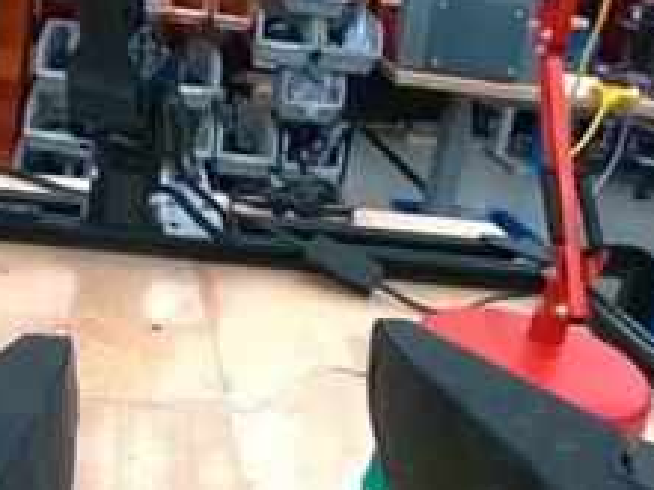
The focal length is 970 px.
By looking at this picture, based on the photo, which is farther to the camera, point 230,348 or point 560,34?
point 560,34

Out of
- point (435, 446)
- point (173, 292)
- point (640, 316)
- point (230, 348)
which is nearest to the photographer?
point (435, 446)

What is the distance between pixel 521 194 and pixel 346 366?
110.99 inches

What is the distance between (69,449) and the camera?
0.308 feet

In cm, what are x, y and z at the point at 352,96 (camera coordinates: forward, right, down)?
(241.4, 5.3, -36.7)

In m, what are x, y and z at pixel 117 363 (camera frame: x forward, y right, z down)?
(0.579, -0.128, 0.073)

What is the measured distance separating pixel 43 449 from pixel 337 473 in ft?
1.496

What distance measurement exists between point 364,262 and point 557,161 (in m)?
0.182

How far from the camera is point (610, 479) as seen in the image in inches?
2.90

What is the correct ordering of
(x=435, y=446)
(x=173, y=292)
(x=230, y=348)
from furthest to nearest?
1. (x=173, y=292)
2. (x=230, y=348)
3. (x=435, y=446)

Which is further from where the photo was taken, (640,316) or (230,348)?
(640,316)

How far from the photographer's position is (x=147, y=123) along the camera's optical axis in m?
0.721

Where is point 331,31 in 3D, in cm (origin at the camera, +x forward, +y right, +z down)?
(231.0, 0.4, -50.8)

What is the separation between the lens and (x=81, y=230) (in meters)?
0.737

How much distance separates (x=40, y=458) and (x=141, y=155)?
2.225ft

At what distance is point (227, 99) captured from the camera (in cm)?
241.0

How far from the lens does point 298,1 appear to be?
7.346 ft

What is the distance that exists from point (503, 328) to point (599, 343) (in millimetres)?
64

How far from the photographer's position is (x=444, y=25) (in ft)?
7.604

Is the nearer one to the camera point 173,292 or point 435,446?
point 435,446

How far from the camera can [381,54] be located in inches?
93.23

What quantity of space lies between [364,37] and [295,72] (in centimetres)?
18.4

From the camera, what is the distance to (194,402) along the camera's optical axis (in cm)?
55.8
